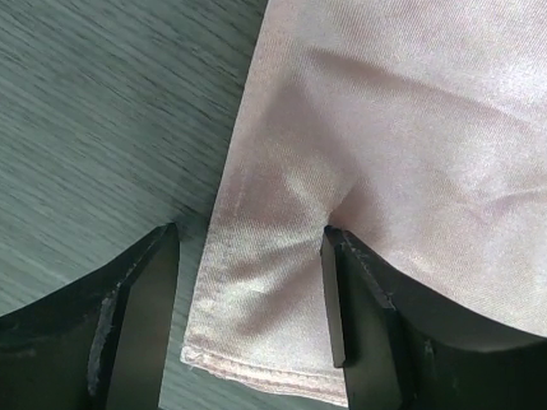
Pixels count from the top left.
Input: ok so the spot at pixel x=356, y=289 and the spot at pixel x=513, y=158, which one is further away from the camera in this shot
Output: The spot at pixel x=513, y=158.
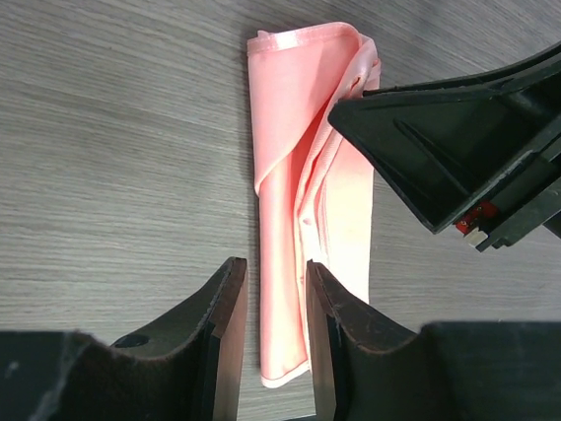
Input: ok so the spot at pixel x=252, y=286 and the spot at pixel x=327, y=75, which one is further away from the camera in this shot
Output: The spot at pixel x=252, y=286.
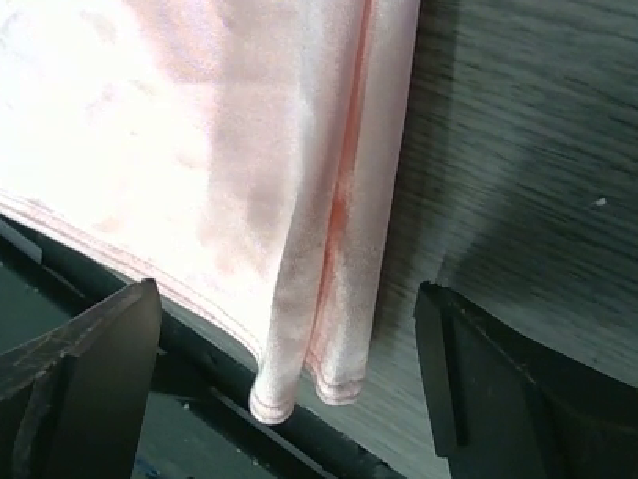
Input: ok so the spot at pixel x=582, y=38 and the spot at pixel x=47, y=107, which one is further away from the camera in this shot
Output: The spot at pixel x=47, y=107.
